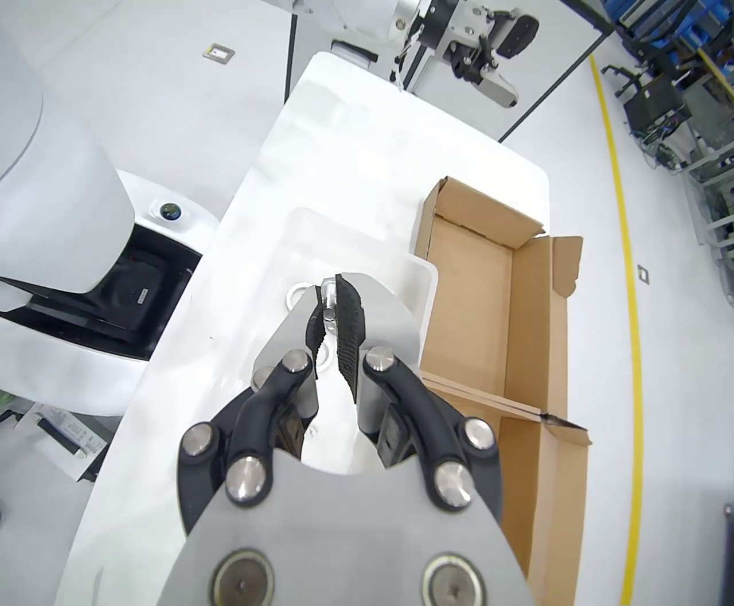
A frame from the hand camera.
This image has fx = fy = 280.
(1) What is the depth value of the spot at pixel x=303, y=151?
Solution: 0.456 m
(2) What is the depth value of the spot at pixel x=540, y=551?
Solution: 0.341 m
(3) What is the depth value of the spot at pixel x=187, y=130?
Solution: 1.147 m
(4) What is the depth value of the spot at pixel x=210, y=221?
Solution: 0.692 m
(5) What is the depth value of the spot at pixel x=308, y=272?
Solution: 0.398 m
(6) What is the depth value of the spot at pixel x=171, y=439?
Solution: 0.302 m
